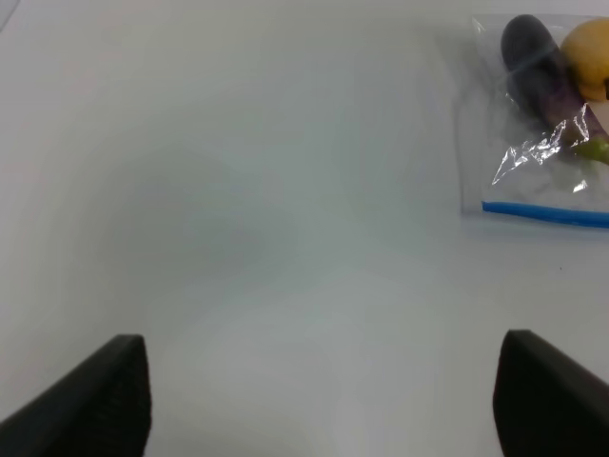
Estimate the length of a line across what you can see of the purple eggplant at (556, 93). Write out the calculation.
Actual size ≈ 5.0 cm
Edge pixels: (528, 110), (575, 83)
Size in the image = √((575 − 528)² + (110 − 83)²) = 54 px
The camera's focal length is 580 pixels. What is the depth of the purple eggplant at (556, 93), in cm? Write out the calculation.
Depth = focal length × actual size / size in the image = 580 × 5.0 / 54 = 53.7 cm
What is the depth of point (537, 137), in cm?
49.3
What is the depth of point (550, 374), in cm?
10.0
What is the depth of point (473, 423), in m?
0.339
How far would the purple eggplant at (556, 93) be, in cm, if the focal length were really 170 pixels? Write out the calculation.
Depth = focal length × actual size / size in the image = 170 × 5.0 / 54 = 15.7 cm
